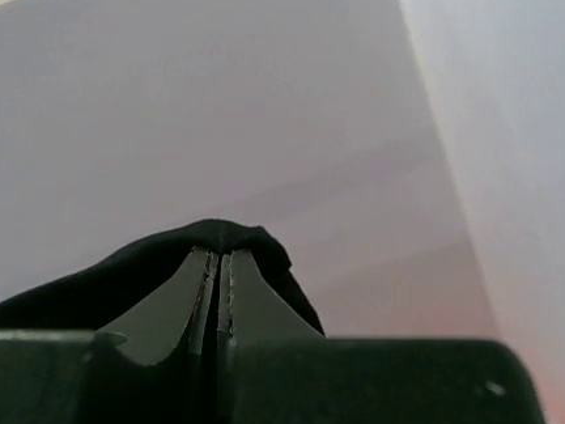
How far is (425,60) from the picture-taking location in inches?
29.56

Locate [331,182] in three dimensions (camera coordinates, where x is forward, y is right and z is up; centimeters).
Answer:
(79.4, 7.4, 4.6)

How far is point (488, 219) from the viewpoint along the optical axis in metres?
0.748

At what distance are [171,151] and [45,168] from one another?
19.7 centimetres

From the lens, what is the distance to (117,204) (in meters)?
0.778

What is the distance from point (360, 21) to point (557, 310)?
0.457 meters

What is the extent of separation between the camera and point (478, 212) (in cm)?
78.1

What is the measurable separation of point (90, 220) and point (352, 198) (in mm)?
409

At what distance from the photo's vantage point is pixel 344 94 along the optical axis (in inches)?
29.91

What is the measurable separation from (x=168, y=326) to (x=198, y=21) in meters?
0.704

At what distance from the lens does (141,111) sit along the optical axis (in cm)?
74.3

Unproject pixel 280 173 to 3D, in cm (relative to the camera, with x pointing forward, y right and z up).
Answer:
(78.4, -0.4, 5.9)

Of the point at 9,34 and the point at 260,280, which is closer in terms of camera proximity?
the point at 260,280

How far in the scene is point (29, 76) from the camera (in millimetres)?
716

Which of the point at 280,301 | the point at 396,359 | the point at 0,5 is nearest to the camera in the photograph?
the point at 396,359

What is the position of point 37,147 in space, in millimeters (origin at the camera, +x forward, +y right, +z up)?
(745, -371, 98)

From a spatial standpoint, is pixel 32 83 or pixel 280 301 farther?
pixel 32 83

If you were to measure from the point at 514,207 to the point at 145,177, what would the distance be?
0.509 m

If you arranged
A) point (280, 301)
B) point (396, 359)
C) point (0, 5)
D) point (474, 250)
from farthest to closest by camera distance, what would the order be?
point (474, 250), point (0, 5), point (280, 301), point (396, 359)

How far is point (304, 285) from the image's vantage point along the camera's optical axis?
2.755ft

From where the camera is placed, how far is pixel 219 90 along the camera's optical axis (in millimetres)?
743

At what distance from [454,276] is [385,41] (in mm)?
391
